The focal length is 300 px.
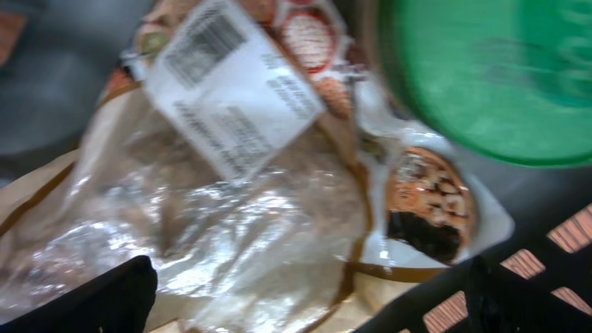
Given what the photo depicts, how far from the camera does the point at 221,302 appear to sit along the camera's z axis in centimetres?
11.1

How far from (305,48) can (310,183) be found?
0.044 metres

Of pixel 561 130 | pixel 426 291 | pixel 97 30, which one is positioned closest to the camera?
pixel 561 130

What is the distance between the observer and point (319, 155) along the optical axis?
0.100 m

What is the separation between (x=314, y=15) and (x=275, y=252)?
81 mm

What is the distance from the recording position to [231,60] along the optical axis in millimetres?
93

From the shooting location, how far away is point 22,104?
5.69 inches

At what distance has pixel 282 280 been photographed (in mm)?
113

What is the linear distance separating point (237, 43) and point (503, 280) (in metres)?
0.099

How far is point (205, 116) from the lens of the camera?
9.5cm

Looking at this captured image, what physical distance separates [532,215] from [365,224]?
0.323 ft

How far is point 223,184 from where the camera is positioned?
0.099 m

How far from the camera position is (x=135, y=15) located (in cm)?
13.5

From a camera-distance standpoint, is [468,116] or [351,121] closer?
[468,116]

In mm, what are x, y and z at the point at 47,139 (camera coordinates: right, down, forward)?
(-131, -15, 155)

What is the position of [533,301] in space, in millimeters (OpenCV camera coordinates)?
(53, 30, 66)

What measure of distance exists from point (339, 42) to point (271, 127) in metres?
0.035

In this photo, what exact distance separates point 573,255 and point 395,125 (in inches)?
4.07

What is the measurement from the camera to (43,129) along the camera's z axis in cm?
15.3

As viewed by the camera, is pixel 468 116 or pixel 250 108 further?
pixel 250 108

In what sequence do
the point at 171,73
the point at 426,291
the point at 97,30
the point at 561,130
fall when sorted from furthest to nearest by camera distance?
1. the point at 426,291
2. the point at 97,30
3. the point at 171,73
4. the point at 561,130

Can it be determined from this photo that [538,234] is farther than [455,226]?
Yes

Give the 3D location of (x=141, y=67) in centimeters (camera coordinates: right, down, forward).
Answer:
(-5.1, -3.3, 9.7)
